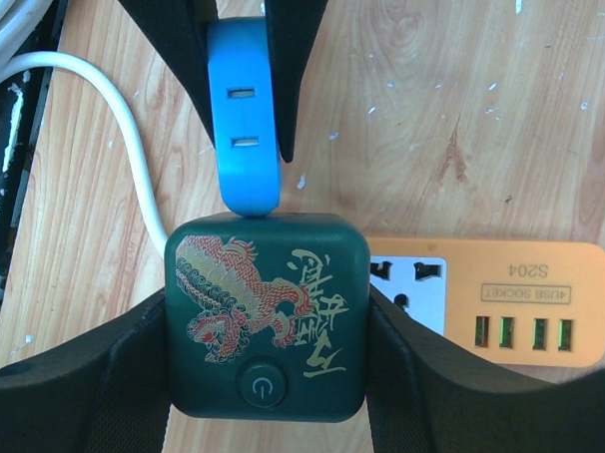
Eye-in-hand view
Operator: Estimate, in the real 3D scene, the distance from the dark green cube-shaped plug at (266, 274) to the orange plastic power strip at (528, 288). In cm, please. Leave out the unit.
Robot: 11.5
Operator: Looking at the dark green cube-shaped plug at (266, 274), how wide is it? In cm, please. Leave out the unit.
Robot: 5.3
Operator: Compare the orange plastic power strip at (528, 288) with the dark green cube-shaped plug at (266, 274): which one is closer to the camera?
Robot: dark green cube-shaped plug
